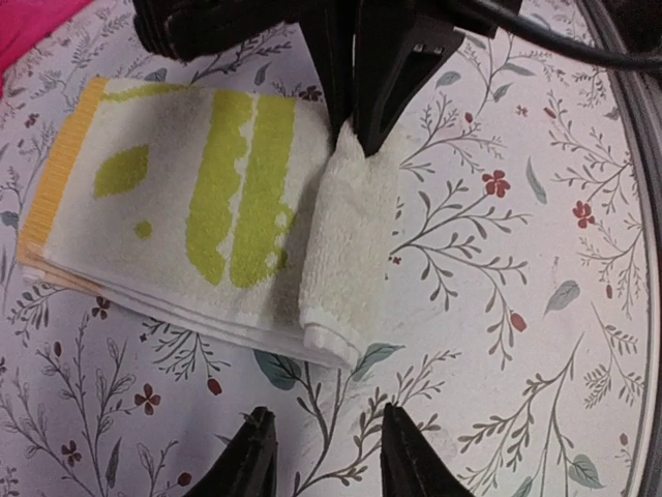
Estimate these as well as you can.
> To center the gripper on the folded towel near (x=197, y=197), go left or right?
Hmm, left.
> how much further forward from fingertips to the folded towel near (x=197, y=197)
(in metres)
0.096 m ahead.
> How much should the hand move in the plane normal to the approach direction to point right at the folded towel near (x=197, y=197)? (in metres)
Go 0.065 m left and 0.037 m up.
